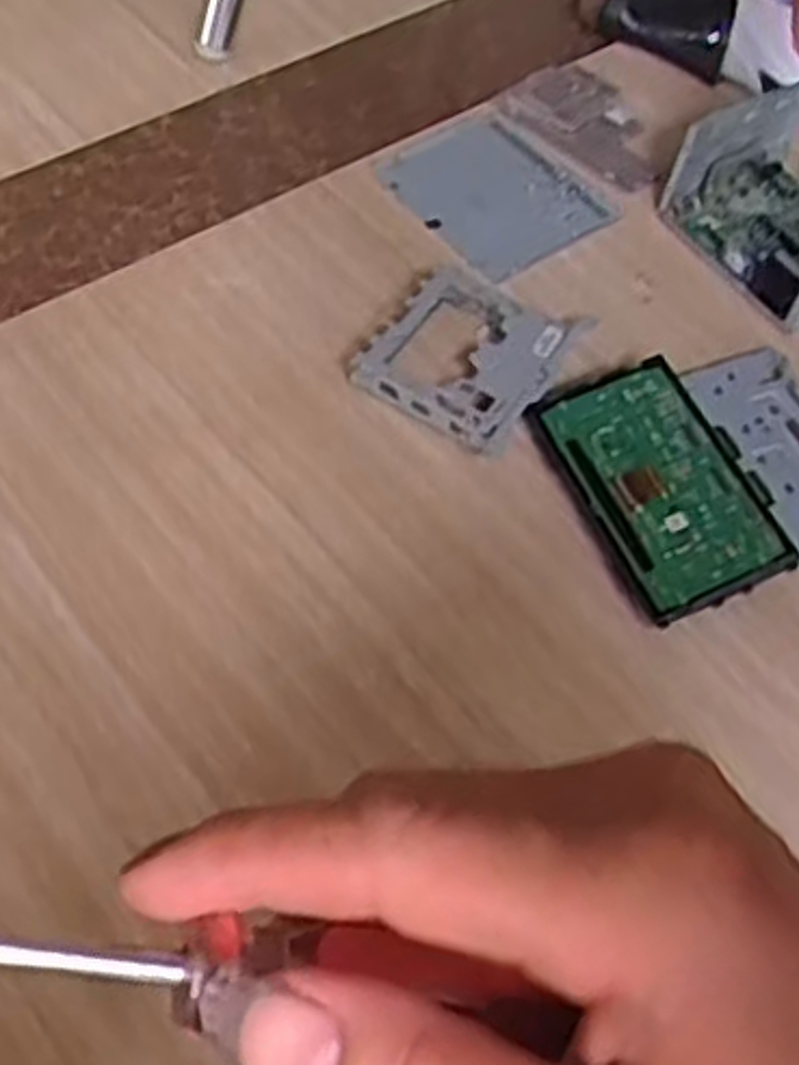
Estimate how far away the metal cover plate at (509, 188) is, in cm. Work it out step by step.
Opposite edges: (376, 170), (613, 217)
Physical span ≈ 20.9 cm
Apparent span = sqrt((613 - 376)^2 + (217 - 170)^2) = 242 px
Focal length ≈ 1310 px
Depth = focal length * physical span / apparent span = 1310 * 20.9 / 242 = 113.1 cm
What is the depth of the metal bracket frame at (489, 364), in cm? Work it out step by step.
Opposite edges: (395, 313), (543, 395)
Physical span ≈ 13.1 cm
Apparent span = sqrt((543 - 395)^2 + (395 - 313)^2) = 169 px
Depth = focal length * physical span / apparent span = 1310 * 13.1 / 169 = 101.5 cm
